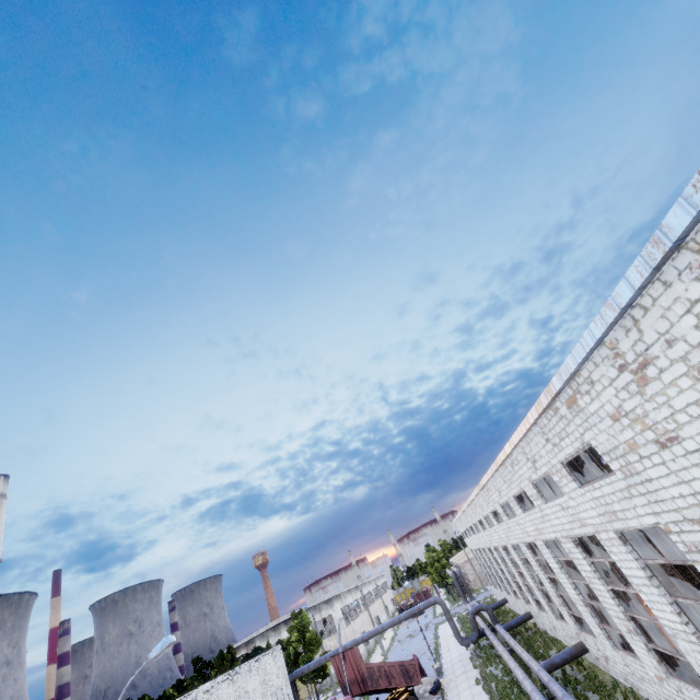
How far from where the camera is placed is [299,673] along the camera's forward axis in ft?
113

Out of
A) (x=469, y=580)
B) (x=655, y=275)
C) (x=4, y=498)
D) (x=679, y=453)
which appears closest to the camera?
(x=655, y=275)

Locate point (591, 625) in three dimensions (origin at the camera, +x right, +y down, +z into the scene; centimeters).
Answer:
(1261, 1438, 1830)

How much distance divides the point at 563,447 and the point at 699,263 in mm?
8648

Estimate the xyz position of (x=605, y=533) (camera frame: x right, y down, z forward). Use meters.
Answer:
(9.12, 6.54, 12.50)

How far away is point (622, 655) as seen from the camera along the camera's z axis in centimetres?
1616

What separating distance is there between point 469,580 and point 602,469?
40.6 m

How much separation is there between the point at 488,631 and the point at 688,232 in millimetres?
39449

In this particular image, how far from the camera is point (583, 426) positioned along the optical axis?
10.7 meters

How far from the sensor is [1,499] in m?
35.7

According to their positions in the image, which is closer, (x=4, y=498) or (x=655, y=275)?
(x=655, y=275)

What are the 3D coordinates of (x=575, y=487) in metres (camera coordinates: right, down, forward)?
(8.38, 5.10, 12.99)

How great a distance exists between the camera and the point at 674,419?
750 cm

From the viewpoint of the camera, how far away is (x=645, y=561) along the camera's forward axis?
11203mm

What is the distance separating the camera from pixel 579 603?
728 inches

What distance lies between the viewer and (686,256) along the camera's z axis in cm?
579

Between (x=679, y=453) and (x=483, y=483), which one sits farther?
(x=483, y=483)

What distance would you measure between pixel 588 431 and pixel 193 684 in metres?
69.4

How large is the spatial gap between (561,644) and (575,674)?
4.76m

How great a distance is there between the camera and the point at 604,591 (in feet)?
48.7

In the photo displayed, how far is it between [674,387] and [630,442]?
2641 millimetres

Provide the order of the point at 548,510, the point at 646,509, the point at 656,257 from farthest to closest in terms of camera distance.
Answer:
the point at 548,510 → the point at 646,509 → the point at 656,257

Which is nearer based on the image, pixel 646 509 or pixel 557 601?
pixel 646 509
